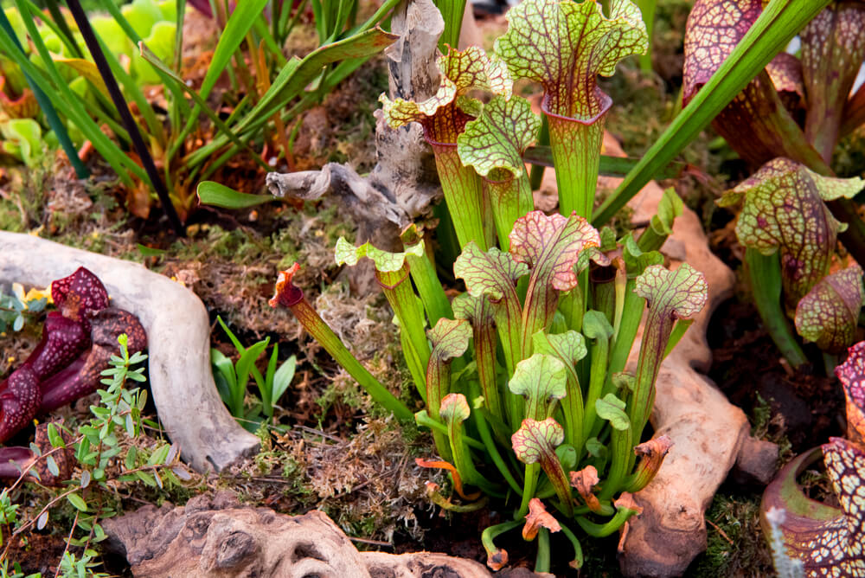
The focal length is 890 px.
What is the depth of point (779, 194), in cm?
47.3
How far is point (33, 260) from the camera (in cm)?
52.2
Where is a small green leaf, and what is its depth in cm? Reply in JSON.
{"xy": [451, 86], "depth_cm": 38.1}
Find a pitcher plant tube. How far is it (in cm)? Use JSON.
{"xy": [450, 127], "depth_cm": 41.5}
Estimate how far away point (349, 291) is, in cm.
53.5
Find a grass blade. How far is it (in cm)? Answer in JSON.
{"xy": [201, 105], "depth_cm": 50.4}
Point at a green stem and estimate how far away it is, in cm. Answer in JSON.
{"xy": [408, 317], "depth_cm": 41.6}
